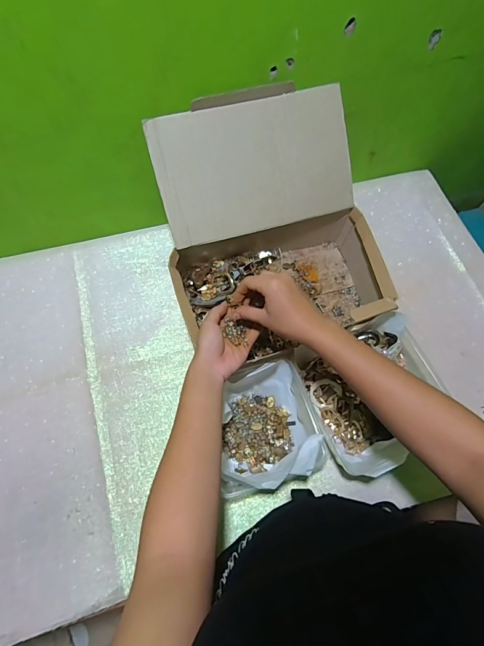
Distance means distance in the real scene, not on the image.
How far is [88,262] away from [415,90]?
2.190ft

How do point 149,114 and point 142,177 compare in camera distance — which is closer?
point 149,114

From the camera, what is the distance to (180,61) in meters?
0.501

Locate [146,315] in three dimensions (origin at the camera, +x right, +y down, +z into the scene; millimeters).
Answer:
(-174, -14, 642)

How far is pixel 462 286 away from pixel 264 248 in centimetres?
38.0

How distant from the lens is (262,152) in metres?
0.569

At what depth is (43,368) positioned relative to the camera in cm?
60.4

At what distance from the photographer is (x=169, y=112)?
0.542 metres

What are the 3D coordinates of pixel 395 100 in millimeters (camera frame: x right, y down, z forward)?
(270, -392, 624)

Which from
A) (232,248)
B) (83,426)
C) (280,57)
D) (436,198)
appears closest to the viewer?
(280,57)

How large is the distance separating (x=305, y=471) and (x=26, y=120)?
0.600 metres

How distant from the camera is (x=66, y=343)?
619 millimetres

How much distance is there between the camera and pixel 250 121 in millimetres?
553

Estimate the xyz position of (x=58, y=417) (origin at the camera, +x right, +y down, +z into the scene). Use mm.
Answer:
(-295, 152, 569)

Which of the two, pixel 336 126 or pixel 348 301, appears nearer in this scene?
pixel 336 126

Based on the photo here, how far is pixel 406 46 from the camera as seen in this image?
0.553 meters

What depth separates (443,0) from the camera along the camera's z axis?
51.2 cm

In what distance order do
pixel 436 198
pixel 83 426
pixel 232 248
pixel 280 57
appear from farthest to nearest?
1. pixel 436 198
2. pixel 232 248
3. pixel 83 426
4. pixel 280 57

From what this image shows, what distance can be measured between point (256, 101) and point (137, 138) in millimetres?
194

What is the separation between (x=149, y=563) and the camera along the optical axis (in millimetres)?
297

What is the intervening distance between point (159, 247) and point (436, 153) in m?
0.664

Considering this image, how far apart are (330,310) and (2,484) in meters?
0.594

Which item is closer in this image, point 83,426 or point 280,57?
point 280,57
